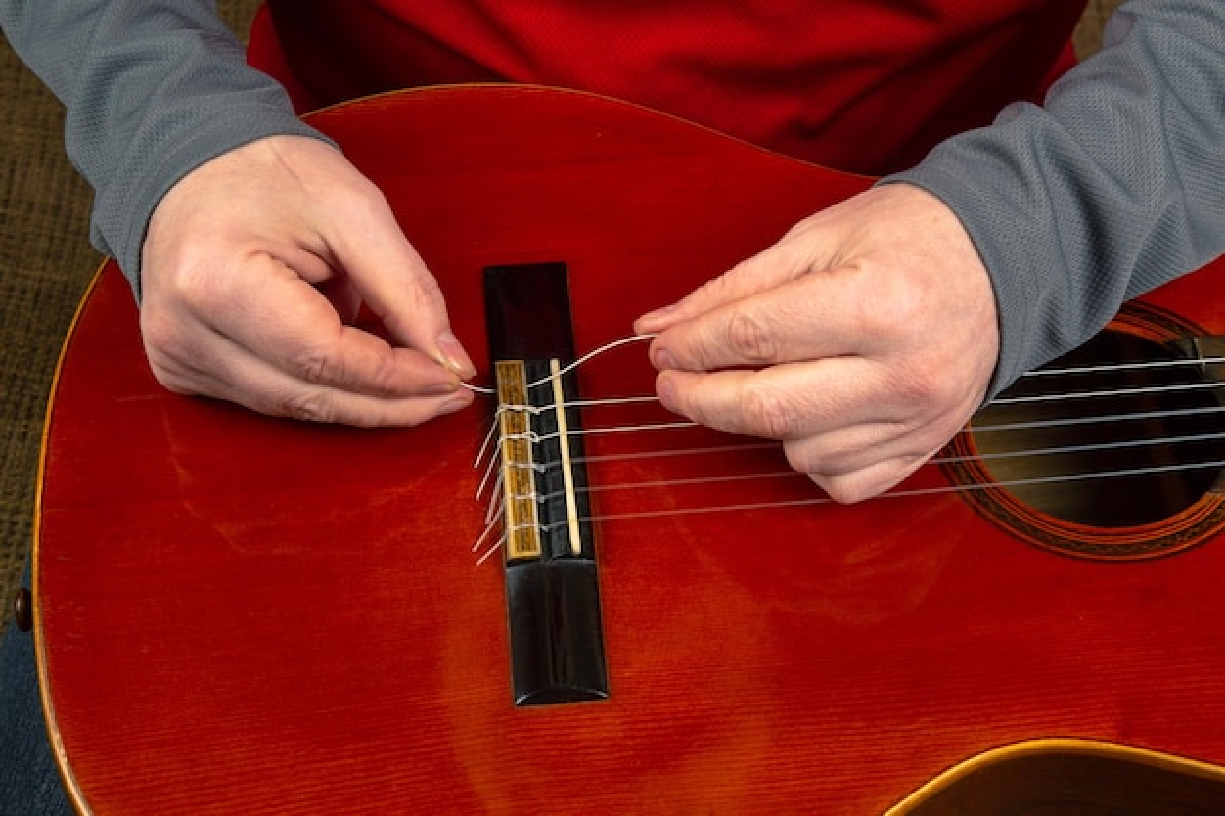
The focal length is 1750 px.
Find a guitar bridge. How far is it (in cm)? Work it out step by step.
Location: (544, 492)
Endpoints: (525, 269), (560, 699)
Size in pixels = sqrt((560 - 525)^2 + (699 - 269)^2) = 431 px
Actual size: about 16.8 cm
Depth = focal length * actual size / size in pixels = 1750 * 16.8 / 431 = 68.2 cm
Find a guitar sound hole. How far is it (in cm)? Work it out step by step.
Location: (1108, 435)
Endpoints: (977, 447), (1224, 423)
Size in pixels = sqrt((1224 - 977)^2 + (447 - 423)^2) = 248 px
Actual size: about 11.3 cm
Depth = focal length * actual size / size in pixels = 1750 * 11.3 / 248 = 79.7 cm
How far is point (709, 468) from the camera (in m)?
0.705
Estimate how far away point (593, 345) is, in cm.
72.4
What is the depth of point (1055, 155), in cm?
68.5
